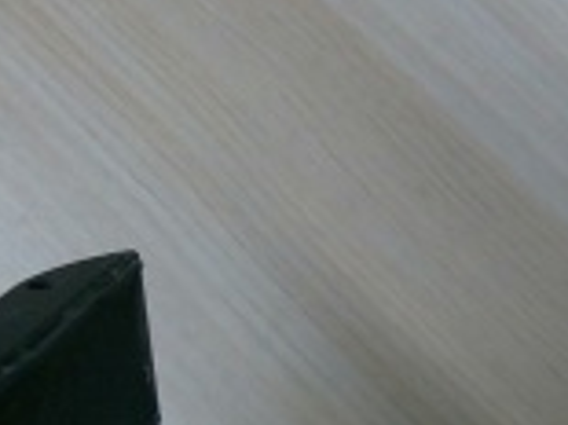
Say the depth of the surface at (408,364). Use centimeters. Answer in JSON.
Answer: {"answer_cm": 14.0}
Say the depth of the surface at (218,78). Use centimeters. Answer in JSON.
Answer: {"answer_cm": 16.1}
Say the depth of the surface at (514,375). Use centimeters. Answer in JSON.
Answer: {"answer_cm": 13.5}
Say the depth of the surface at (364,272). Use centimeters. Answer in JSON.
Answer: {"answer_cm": 14.6}
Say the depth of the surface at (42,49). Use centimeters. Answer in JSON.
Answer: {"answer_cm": 17.0}
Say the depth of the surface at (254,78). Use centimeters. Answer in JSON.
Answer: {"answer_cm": 15.9}
